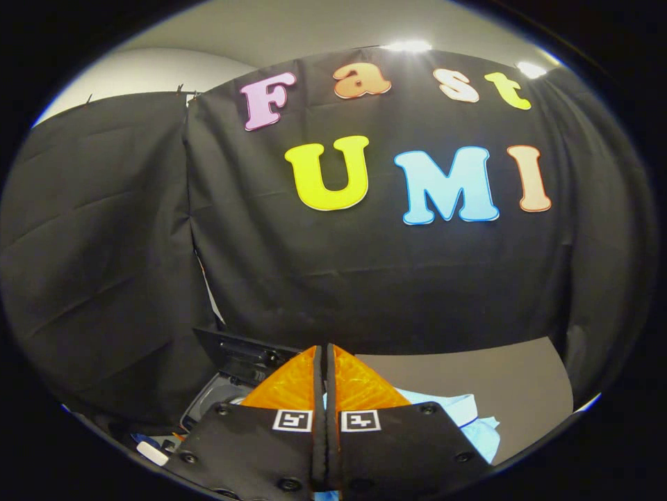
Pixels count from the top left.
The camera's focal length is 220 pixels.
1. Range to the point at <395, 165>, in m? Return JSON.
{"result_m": 0.710}
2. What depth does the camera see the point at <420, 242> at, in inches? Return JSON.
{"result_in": 29.5}
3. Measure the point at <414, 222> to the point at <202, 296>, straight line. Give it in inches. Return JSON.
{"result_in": 36.9}
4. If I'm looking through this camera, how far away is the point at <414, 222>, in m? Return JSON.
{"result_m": 0.750}
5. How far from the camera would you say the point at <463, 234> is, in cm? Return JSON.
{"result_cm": 69.8}
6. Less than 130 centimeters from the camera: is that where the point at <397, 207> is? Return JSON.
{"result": true}
